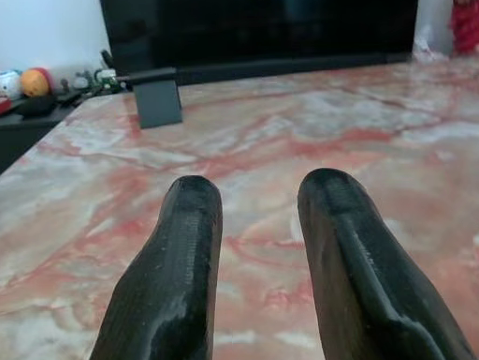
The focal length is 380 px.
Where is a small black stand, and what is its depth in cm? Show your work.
Position in the image: (155, 90)
Endpoints: (145, 71), (154, 126)
Size in the image = √((154 − 145)² + (126 − 71)²) = 56 px
Physical size ≈ 8.7 cm
Distance from the camera = focal length × physical size ÷ size in the image = 380 × 8.7 ÷ 56 = 59.0 cm
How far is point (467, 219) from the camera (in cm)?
30.1
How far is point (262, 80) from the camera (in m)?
0.781
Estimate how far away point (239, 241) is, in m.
0.308
